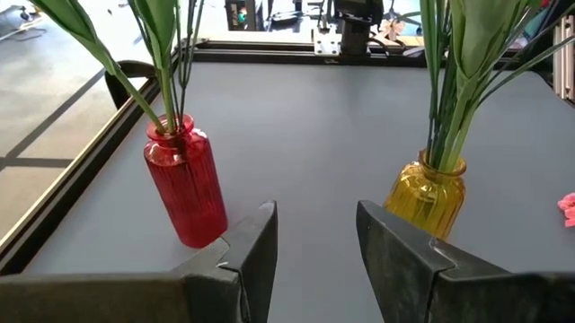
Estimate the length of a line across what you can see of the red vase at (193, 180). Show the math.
Real size ≈ 4.9 cm
Endpoints: (158, 189), (216, 175)
Size in pixels = √((216 - 158)² + (189 - 175)²) = 60 px
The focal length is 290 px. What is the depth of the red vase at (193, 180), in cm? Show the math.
Depth = focal length × real size / size in pixels = 290 × 4.9 / 60 = 23.7 cm
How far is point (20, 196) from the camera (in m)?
1.42
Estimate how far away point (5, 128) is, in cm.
182.0
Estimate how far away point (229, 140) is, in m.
0.42
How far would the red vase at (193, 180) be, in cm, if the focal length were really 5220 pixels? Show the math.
Depth = focal length × real size / size in pixels = 5220 × 4.9 / 60 = 426.3 cm
